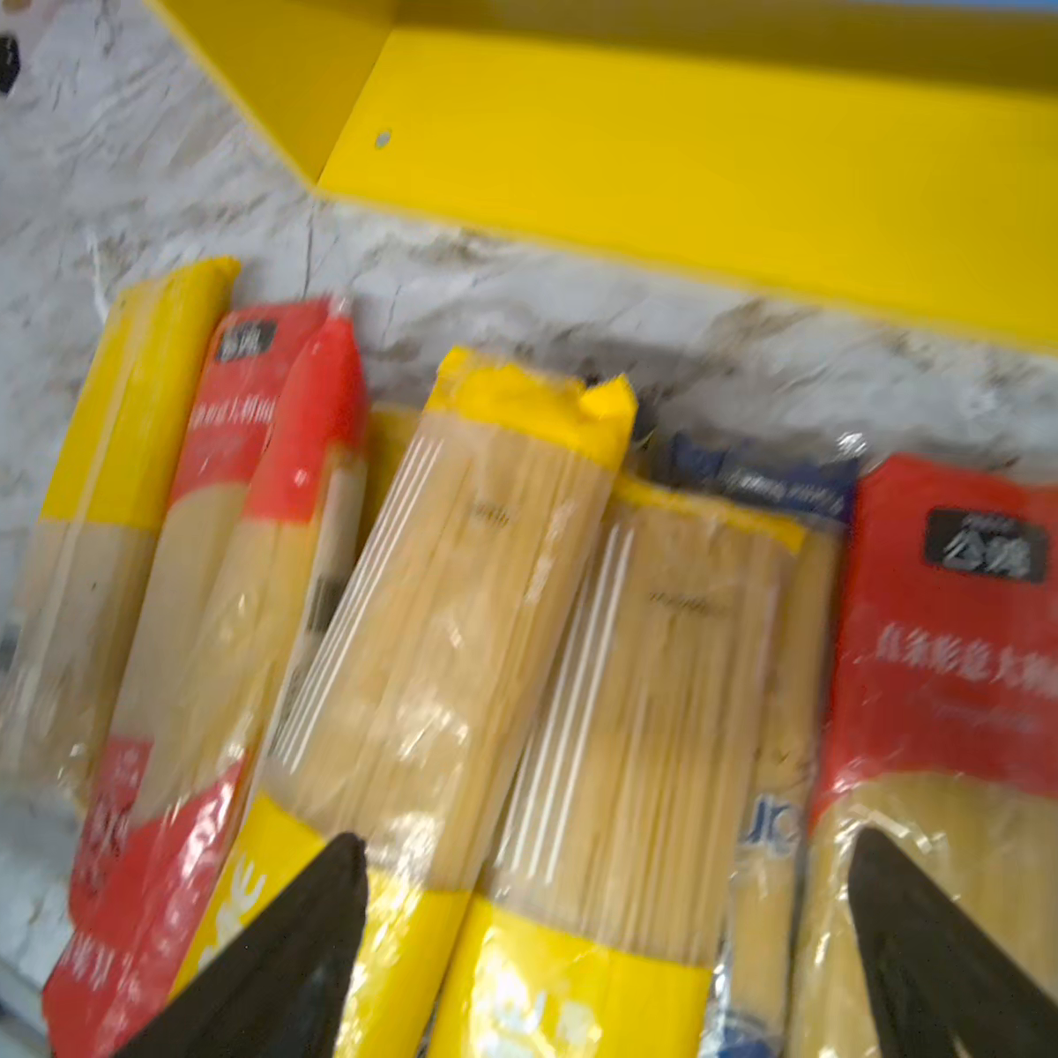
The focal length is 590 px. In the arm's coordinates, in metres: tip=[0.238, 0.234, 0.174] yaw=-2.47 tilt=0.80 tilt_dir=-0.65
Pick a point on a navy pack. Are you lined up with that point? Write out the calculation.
Navy pack: at (758, 478)
Where the gripper would land if lowered vertically: (681, 793)
Error right in the image: about 0.032 m
Error up in the image: about 0.106 m
Image right, in the arm's axes = (cos(yaw), sin(yaw)) = (cos(-2.47), sin(-2.47)) = (-0.783, -0.622)
Image up, in the arm's axes = (-sin(yaw), cos(yaw)) = (0.622, -0.783)
Move = error right * image right + error up * image up = 0.032 * (-0.783, -0.622) + 0.106 * (0.622, -0.783) = (0.041, -0.103) m
New position = tip + move = (0.238, 0.234) + (0.041, -0.103) = (0.279, 0.131) m
Length of the move = sqrt(0.041^2 + (-0.103)^2) = 0.111 m
Lined up (within 0.02 m)? 0.111 >= 0.02, so no
